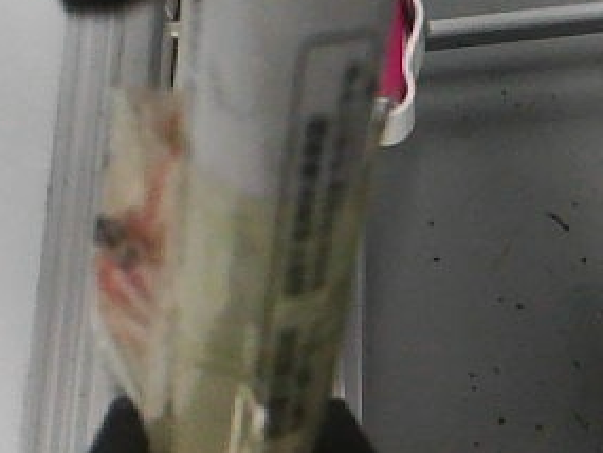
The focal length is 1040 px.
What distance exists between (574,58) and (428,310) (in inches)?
12.28

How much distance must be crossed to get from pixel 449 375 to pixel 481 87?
1.034ft

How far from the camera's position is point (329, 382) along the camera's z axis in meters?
0.099

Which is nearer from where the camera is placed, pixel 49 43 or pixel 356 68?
pixel 356 68

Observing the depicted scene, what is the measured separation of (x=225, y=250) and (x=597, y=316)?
99.2cm

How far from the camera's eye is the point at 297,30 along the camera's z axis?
2.88 inches

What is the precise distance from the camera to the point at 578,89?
3.642 feet

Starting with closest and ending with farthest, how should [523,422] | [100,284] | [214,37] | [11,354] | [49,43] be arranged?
[214,37], [100,284], [11,354], [49,43], [523,422]

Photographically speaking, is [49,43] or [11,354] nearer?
[11,354]

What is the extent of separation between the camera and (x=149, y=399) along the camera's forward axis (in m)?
0.102

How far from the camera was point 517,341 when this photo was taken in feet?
3.405

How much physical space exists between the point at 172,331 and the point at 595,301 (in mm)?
988

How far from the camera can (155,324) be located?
98 millimetres

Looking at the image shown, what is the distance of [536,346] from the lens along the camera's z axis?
3.386 feet

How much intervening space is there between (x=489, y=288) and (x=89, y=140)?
0.890 meters

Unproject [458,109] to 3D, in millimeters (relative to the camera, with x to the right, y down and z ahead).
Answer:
(169, -127, 1136)

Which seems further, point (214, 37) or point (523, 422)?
point (523, 422)

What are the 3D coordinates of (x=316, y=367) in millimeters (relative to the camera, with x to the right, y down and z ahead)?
(1, 13, 95)

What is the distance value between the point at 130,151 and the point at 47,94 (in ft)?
0.389

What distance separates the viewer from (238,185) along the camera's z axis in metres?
0.081

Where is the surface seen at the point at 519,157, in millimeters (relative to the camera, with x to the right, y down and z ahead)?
(226, -72, 1104)

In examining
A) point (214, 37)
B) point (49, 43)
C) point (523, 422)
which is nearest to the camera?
point (214, 37)

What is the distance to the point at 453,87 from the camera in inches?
45.08
